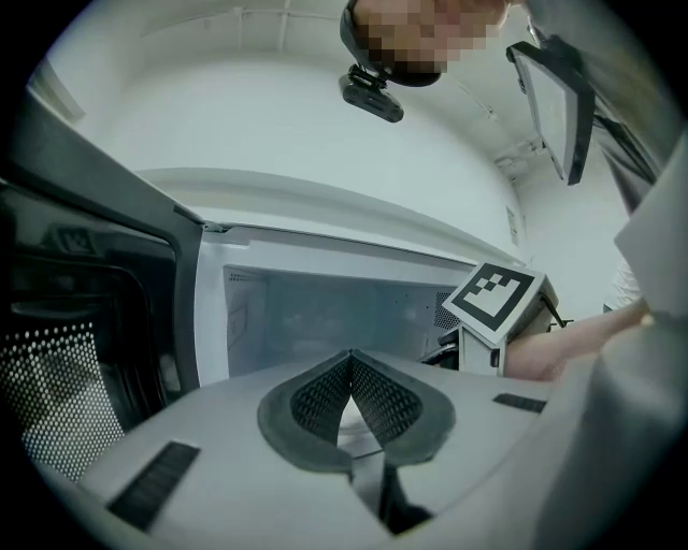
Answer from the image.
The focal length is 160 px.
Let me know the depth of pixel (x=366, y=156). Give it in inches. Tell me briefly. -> Maybe 33.8 inches.
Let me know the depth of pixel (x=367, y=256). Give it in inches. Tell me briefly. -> Maybe 5.4 inches.
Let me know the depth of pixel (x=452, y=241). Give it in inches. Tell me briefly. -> Maybe 49.4 inches.
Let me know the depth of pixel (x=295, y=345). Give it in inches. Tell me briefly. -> Maybe 14.3 inches.
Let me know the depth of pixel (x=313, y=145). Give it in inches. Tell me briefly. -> Maybe 29.6 inches.
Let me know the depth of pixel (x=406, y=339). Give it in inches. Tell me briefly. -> Maybe 11.7 inches.
